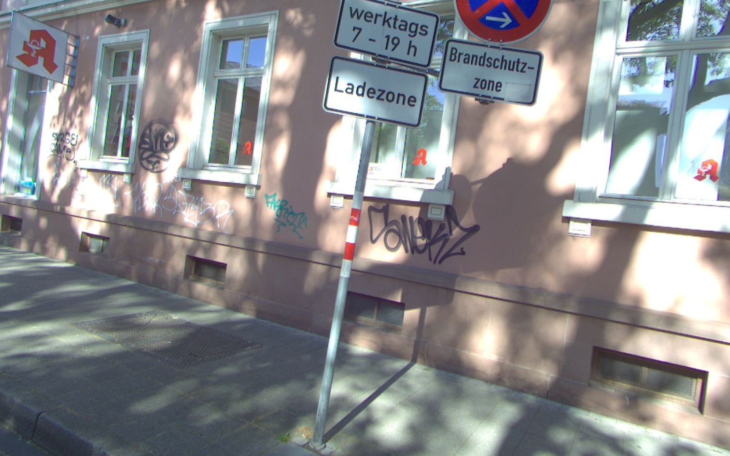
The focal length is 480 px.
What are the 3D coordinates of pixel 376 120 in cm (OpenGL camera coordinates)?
(7, 60, -276)

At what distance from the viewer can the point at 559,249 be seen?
4164 millimetres

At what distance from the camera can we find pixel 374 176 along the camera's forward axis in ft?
17.3

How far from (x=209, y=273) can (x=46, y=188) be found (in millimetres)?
4263

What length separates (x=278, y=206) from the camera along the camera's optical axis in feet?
18.8

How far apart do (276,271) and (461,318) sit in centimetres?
227

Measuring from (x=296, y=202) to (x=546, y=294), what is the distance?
2.91 metres

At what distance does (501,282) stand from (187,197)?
4366 millimetres

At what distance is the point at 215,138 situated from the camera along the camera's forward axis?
6.75 m

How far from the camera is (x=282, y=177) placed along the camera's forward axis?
5731 mm

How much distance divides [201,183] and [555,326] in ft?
15.5

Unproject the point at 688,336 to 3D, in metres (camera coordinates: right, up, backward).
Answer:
(2.41, -0.78, -3.56)

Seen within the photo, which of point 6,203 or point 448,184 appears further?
point 6,203

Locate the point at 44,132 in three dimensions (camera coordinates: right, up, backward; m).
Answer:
(-5.71, 1.63, -8.49)

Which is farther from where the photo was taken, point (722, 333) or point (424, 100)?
point (722, 333)

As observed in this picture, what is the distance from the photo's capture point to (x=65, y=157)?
8.12 m

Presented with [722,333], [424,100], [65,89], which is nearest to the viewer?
[424,100]

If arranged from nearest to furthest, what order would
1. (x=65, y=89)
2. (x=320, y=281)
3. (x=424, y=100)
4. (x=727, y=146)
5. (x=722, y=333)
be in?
(x=424, y=100) → (x=722, y=333) → (x=727, y=146) → (x=320, y=281) → (x=65, y=89)

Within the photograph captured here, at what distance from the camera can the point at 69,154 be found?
8.12 meters

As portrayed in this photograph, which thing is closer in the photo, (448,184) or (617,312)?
(617,312)

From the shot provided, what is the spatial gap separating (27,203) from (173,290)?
164 inches

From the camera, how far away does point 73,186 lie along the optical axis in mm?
7953

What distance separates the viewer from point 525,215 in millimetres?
4320
